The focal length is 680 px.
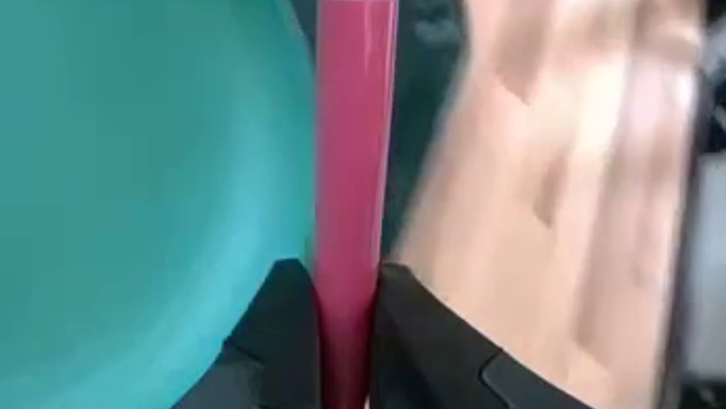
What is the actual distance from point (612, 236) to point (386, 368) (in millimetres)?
432

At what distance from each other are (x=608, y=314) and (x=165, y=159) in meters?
0.321

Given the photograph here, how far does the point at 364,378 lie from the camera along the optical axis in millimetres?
94

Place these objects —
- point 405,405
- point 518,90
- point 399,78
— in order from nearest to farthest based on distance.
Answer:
point 405,405
point 399,78
point 518,90

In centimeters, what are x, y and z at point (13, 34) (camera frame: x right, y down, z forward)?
(-12.9, -6.3, 23.7)

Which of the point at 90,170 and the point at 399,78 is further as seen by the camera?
the point at 399,78

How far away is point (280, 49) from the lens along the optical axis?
1.034 feet

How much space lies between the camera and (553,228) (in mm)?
441

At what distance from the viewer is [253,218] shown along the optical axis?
0.291 metres

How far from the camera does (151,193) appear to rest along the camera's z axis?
26.3cm

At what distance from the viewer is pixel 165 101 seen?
0.274 meters

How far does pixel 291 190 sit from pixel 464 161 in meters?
0.132

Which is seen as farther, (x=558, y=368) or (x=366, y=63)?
(x=558, y=368)

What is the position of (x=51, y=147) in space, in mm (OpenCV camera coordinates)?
(-115, -21, 239)

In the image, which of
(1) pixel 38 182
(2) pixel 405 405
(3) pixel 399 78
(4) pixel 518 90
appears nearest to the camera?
(2) pixel 405 405

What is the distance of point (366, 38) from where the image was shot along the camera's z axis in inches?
3.25

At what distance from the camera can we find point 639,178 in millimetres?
522

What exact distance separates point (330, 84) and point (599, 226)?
0.424 meters

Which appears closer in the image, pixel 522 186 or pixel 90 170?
pixel 90 170

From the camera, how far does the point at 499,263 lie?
15.84 inches

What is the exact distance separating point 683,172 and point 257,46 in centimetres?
40.3

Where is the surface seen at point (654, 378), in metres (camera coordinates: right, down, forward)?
(0.197, 0.119, 0.482)

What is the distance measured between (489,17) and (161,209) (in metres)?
0.268
